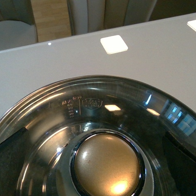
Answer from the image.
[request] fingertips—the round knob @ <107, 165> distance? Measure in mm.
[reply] 19 mm.
